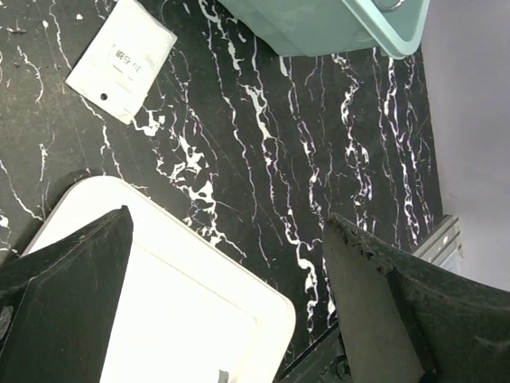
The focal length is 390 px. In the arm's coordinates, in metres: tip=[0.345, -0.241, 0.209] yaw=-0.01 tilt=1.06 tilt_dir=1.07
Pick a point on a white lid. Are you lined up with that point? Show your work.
White lid: at (171, 311)
Going straight down, the gripper lands at: (70, 193)
Offset right in the image ≈ 0.091 m
Offset up in the image ≈ -0.109 m
Image right, in the arm's axes = (cos(yaw), sin(yaw)) = (cos(-0.01), sin(-0.01)) = (1.000, -0.010)
Image up, in the arm's axes = (-sin(yaw), cos(yaw)) = (0.010, 1.000)
Move = offset right × image right + offset up × image up = 0.091 × (1.000, -0.010) + (-0.109) × (0.010, 1.000) = (0.090, -0.110) m
New position = tip + move = (0.345, -0.241) + (0.090, -0.110) = (0.435, -0.351) m
Distance to move = √(0.090² + (-0.110)²) = 0.142 m
Lined up (within 0.02 m)? 0.142 ≥ 0.02, so no
